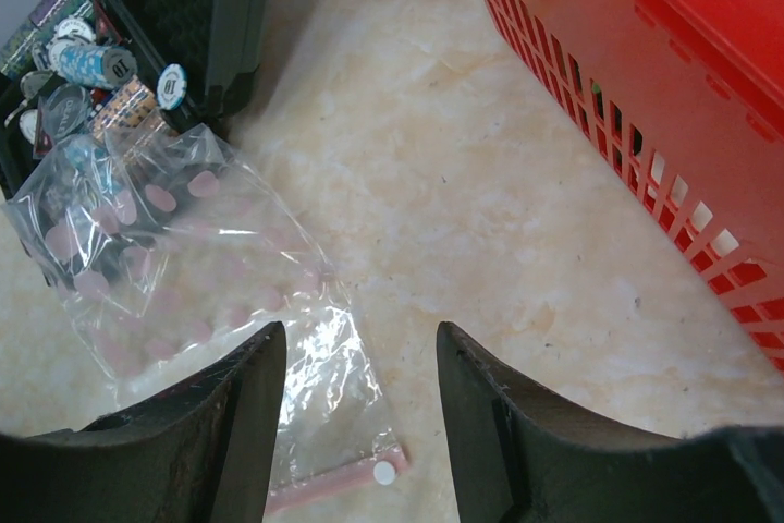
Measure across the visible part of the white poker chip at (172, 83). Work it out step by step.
Actual size ≈ 4.0 cm
Edge pixels: (172, 64), (172, 109)
Apparent size = 109 - 64 = 45 px
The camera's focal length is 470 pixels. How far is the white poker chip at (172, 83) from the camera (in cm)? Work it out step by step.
Distance from the camera = focal length · actual size / apparent size = 470 · 4.0 / 45 = 41.8 cm
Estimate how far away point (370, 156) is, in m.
0.389
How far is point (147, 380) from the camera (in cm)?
43.1
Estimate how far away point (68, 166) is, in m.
0.438
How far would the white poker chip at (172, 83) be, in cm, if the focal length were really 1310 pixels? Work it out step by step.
Distance from the camera = focal length · actual size / apparent size = 1310 · 4.0 / 45 = 116.4 cm
